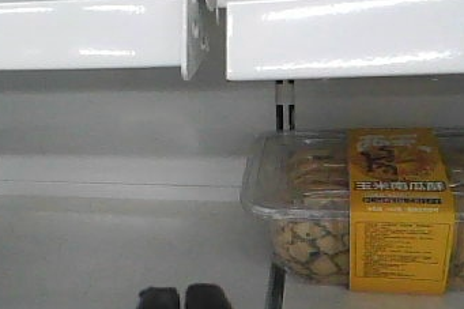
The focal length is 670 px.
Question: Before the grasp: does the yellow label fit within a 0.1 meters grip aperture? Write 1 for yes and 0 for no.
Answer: 1

